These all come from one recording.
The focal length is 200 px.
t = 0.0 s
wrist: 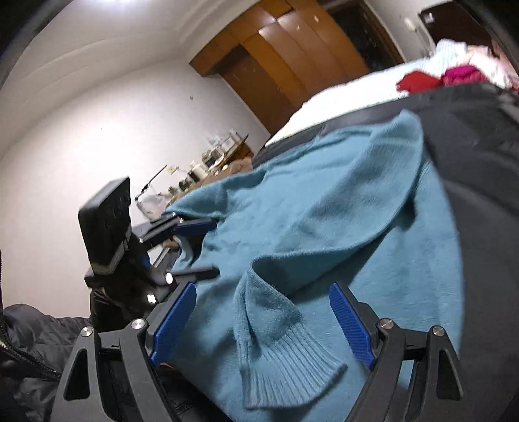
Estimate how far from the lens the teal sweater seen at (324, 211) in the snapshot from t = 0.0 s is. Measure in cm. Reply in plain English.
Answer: I'd estimate 22.0 cm.
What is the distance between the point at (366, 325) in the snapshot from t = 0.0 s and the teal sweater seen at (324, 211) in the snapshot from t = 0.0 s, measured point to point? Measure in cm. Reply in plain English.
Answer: roughly 16.4 cm
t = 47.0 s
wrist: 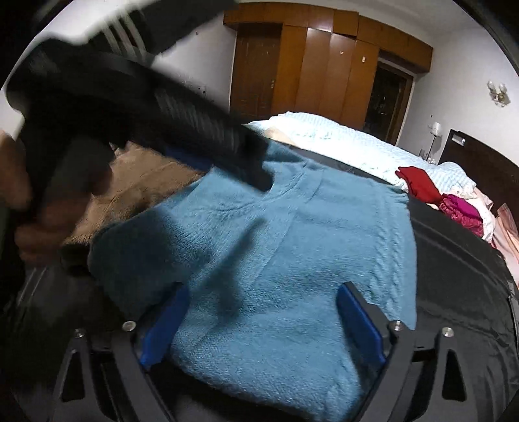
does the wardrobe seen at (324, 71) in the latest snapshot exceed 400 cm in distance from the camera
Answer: No.
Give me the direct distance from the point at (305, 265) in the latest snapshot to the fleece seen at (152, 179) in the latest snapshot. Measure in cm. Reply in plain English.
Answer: Somewhere around 18.2 cm.
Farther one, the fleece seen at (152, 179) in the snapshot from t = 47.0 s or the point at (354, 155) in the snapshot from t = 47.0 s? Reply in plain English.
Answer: The point at (354, 155) in the snapshot from t = 47.0 s.
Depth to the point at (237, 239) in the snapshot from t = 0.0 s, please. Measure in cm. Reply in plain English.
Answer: Around 34.6 cm.
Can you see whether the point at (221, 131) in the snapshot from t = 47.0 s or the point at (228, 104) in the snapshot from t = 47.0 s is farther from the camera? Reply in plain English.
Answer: Farther: the point at (228, 104) in the snapshot from t = 47.0 s
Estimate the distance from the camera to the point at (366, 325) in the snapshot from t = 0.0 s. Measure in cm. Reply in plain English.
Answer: I'd say 6.9 cm.
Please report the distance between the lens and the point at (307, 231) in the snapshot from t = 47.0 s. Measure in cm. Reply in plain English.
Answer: I'd estimate 15.1 cm.
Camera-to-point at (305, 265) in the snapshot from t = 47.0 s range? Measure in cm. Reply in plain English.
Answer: The point at (305, 265) in the snapshot from t = 47.0 s sits about 12.5 cm away.
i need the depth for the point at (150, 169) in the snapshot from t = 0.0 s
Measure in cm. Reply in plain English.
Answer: Its depth is about 200.7 cm.
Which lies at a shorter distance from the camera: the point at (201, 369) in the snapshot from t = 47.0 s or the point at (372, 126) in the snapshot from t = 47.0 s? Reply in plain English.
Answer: Closer: the point at (201, 369) in the snapshot from t = 47.0 s
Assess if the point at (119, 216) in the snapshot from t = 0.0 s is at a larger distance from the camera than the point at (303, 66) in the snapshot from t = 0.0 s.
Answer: No.
